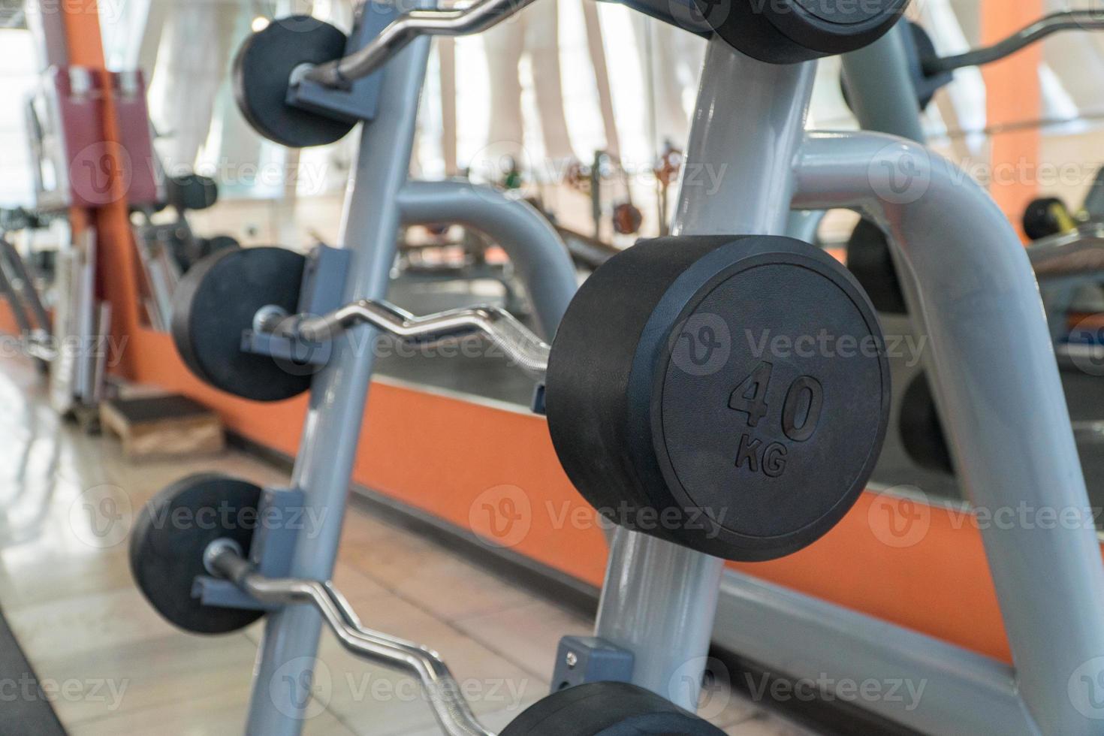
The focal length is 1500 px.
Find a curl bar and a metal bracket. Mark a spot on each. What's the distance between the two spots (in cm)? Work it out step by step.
Curl bar: pixel (416, 328), depth ≈ 180.1 cm
Metal bracket: pixel (262, 550), depth ≈ 218.5 cm
Gap across the image ≈ 40.9 cm
Depth gap = 218.5 − 180.1 = 38.4 cm
Distance = √(gap across the image² + depth gap²) = √(40.9² + 38.4²) = 56.1 cm
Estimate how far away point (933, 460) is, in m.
3.211
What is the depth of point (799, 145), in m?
1.476
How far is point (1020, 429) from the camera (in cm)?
168.8
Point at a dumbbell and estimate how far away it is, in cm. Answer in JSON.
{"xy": [641, 380], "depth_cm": 127.8}
